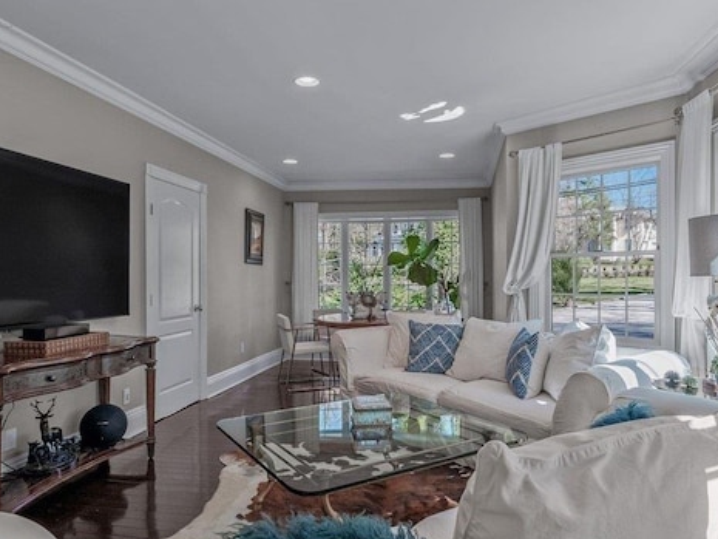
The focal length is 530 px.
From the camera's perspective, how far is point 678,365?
3.24 m

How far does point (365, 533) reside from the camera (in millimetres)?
644

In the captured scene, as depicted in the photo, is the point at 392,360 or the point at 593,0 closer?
the point at 593,0

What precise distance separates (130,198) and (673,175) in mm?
3999

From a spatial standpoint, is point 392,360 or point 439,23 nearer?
point 439,23

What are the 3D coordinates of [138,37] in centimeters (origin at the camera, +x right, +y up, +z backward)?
(-126, 131, -302)

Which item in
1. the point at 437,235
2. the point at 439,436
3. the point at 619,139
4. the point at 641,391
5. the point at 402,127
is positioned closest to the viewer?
the point at 641,391

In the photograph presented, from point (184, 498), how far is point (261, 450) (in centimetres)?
90

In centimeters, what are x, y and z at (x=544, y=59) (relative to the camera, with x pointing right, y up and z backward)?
(117, 132, -335)

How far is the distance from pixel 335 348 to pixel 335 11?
8.13ft

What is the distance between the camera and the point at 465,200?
7251 mm

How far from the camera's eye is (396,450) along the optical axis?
230 centimetres

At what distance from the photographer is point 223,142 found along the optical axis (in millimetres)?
5357

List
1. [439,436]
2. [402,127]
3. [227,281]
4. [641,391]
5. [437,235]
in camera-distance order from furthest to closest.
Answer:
[437,235] > [227,281] > [402,127] > [439,436] > [641,391]

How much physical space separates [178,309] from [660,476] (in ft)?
14.5

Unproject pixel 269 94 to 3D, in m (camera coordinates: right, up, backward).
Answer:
(-0.67, 1.30, -3.98)

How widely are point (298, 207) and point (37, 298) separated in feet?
15.5

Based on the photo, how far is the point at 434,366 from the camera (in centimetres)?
389

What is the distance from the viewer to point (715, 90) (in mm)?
3174

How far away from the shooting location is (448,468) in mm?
3284

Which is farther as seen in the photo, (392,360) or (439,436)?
(392,360)

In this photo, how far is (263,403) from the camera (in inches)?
197

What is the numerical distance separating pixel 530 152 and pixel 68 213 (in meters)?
3.57
